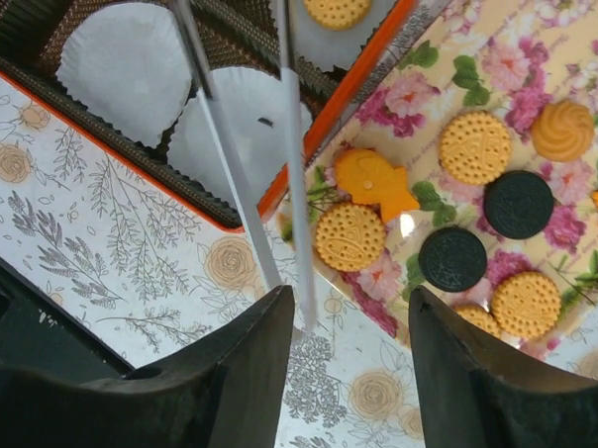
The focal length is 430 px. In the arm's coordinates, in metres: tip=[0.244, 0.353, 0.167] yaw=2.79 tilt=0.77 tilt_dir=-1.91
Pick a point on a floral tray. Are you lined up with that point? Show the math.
Floral tray: at (503, 58)
Where the gripper would land, going straight down: (355, 245)
Gap right in the picture ≈ 0.102 m
Gap up in the picture ≈ 0.127 m
Picture right, in the arm's axes = (cos(yaw), sin(yaw)) = (cos(2.79), sin(2.79)) = (-0.939, 0.344)
Picture up, in the arm's axes = (-sin(yaw), cos(yaw)) = (-0.344, -0.939)
Move = gap right × picture right + gap up × picture up = 0.102 × (-0.939, 0.344) + 0.127 × (-0.344, -0.939) = (-0.139, -0.084) m
Goal = tip + move = (0.244, 0.353) + (-0.139, -0.084) = (0.105, 0.269) m
Distance to move = √((-0.139)² + (-0.084)²) = 0.162 m
Lined up (within 0.02 m)? 0.162 ≥ 0.02, so no
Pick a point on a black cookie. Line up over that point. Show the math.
Black cookie: at (453, 256)
Where the gripper would land, going straight down: (355, 245)
Gap right in the picture ≈ 0.068 m
Gap up in the picture ≈ -0.007 m
Picture right, in the arm's axes = (cos(yaw), sin(yaw)) = (cos(2.79), sin(2.79)) = (-0.939, 0.344)
Picture up, in the arm's axes = (-sin(yaw), cos(yaw)) = (-0.344, -0.939)
Move = gap right × picture right + gap up × picture up = 0.068 × (-0.939, 0.344) + (-0.007) × (-0.344, -0.939) = (-0.061, 0.030) m
Goal = tip + move = (0.244, 0.353) + (-0.061, 0.030) = (0.183, 0.383) m
Distance to move = √((-0.061)² + 0.030²) = 0.068 m
Already lined up (within 0.02 m)? 0.068 ≥ 0.02, so no
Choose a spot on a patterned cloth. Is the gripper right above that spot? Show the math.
Patterned cloth: at (145, 272)
Where the gripper would land, going straight down: (355, 245)
Gap right in the picture ≈ -0.156 m
Gap up in the picture ≈ -0.021 m
Picture right, in the arm's axes = (cos(yaw), sin(yaw)) = (cos(2.79), sin(2.79)) = (-0.939, 0.344)
Picture up, in the arm's axes = (-sin(yaw), cos(yaw)) = (-0.344, -0.939)
Move = gap right × picture right + gap up × picture up = -0.156 × (-0.939, 0.344) + (-0.021) × (-0.344, -0.939) = (0.154, -0.034) m
Goal = tip + move = (0.244, 0.353) + (0.154, -0.034) = (0.398, 0.319) m
Distance to move = √(0.154² + (-0.034)²) = 0.158 m
Lined up (within 0.02 m)? 0.158 ≥ 0.02, so no
